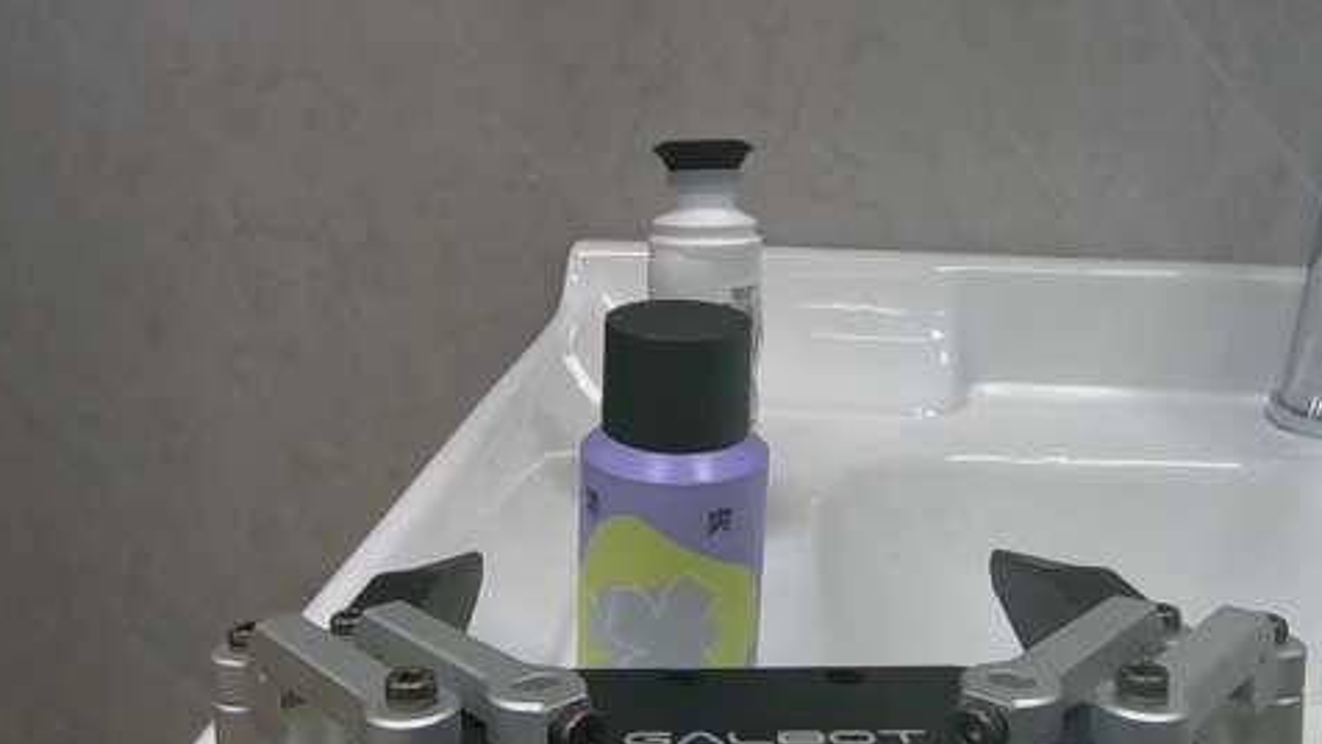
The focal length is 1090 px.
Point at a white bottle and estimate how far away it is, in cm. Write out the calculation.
Location: (704, 240)
Opposite edges: (648, 242), (762, 242)
Size in the image = 762 − 648 = 114 px
Physical size ≈ 3.9 cm
Depth = focal length × physical size / size in the image = 1090 × 3.9 / 114 = 37.3 cm
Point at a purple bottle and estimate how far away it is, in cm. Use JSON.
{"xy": [673, 487], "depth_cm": 22.6}
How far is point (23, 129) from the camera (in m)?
0.625
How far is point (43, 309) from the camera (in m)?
0.653
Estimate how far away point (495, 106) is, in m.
0.598
